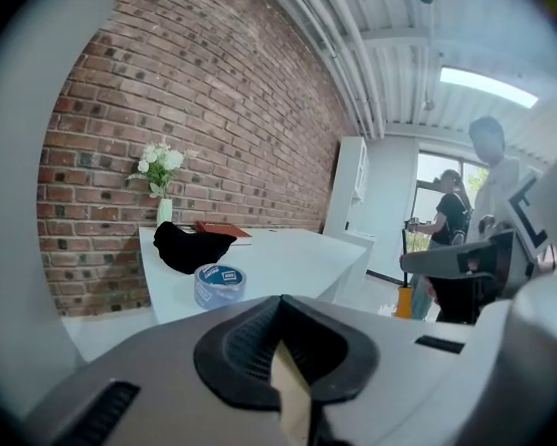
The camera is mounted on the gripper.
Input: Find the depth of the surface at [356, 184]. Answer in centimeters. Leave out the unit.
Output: 157.5
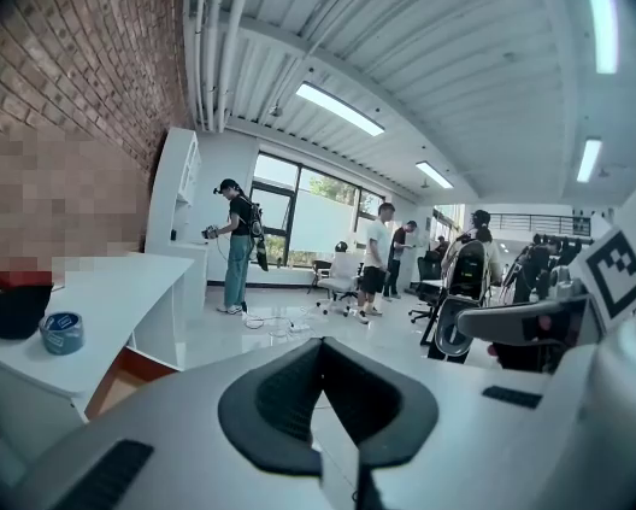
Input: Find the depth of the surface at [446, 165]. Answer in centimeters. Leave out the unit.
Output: 289.8
